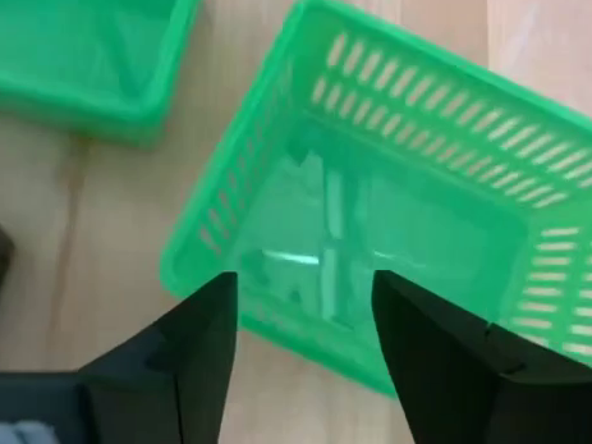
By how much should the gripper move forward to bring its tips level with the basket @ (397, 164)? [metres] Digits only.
0.090
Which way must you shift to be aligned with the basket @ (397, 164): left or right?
right
